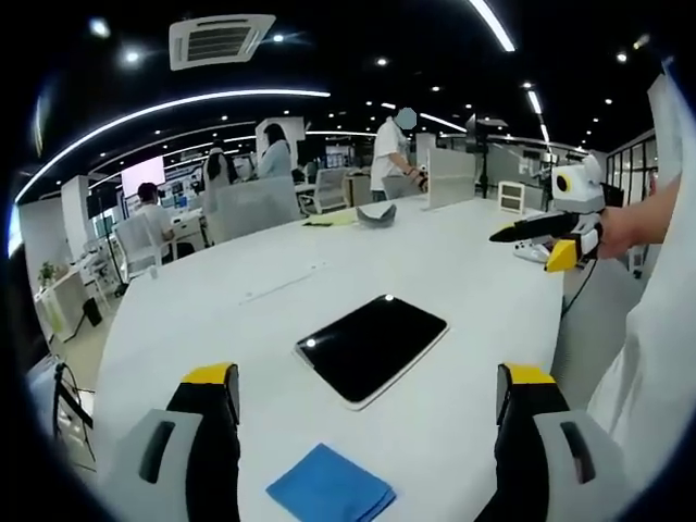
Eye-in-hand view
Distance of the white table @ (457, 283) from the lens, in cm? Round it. I'd say 52 cm.
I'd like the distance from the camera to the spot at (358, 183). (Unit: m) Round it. Depth: 4.51 m.
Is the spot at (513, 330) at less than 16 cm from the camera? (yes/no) no
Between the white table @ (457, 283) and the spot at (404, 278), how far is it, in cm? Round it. About 13 cm apart.
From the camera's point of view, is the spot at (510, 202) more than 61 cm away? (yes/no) yes
